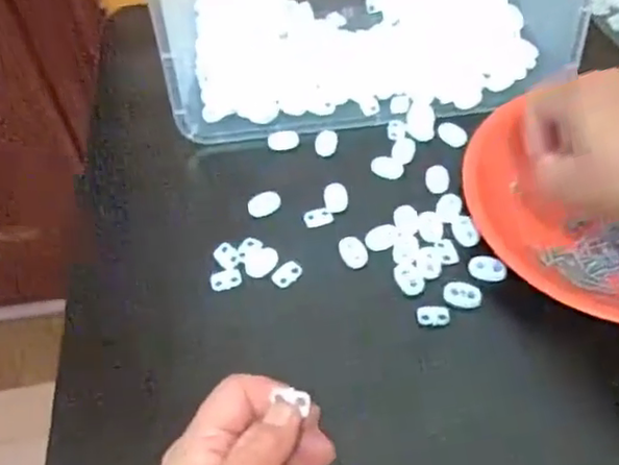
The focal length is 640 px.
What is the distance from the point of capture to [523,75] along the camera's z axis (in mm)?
497

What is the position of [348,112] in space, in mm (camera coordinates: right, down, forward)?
(29, -91, 484)

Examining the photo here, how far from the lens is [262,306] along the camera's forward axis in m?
0.40

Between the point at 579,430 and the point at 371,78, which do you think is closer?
the point at 579,430

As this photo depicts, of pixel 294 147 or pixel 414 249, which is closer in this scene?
pixel 414 249

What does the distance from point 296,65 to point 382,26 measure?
3.55 inches

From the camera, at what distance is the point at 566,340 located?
14.64 inches

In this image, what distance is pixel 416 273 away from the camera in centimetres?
40.4

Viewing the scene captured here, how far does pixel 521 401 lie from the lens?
37.9cm

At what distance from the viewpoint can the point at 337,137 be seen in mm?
476

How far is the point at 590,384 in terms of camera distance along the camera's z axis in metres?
0.37

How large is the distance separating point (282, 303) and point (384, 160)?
133 millimetres

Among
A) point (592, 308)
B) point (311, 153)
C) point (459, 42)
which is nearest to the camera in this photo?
point (592, 308)

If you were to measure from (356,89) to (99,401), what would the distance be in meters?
0.29

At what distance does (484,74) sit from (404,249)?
169 millimetres

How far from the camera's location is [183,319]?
1.301 feet

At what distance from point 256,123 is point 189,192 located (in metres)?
0.08

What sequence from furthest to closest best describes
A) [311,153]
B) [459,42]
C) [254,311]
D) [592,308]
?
[459,42] → [311,153] → [254,311] → [592,308]

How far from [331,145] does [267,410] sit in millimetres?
235

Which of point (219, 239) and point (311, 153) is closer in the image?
point (219, 239)

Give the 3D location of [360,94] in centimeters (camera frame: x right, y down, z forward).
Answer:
(3.9, -10.6, 49.2)

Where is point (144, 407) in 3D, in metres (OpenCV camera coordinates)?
(-0.095, 0.100, 0.370)

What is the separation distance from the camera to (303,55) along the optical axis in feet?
1.70
